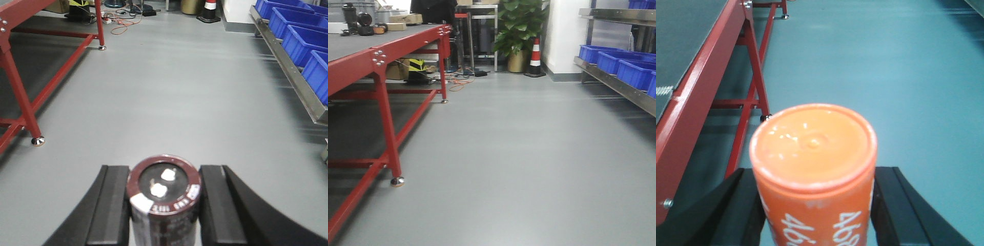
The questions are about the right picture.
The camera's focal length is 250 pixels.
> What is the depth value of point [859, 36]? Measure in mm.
Estimated at 2198 millimeters.
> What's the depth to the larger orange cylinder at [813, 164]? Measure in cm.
Somewhere near 9.7 centimeters.
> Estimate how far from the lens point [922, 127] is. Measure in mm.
1522 millimeters from the camera.
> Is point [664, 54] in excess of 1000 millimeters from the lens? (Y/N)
N
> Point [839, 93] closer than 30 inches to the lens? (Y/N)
N
